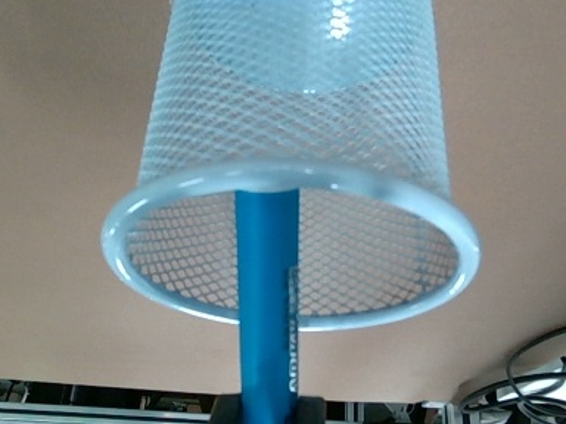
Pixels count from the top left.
Which is the more faraway one, the point at (261, 352) or the point at (538, 278)? The point at (538, 278).
Is the camera closer to the point at (65, 274) than to the point at (521, 214)? No.
Estimate depth: the point at (251, 417). Report lengths in centimeters. No need to be exact. 14 cm.
If I'm looking through this camera, how far away is the point at (322, 302) (centimeters)? No need to be exact. 18 cm.
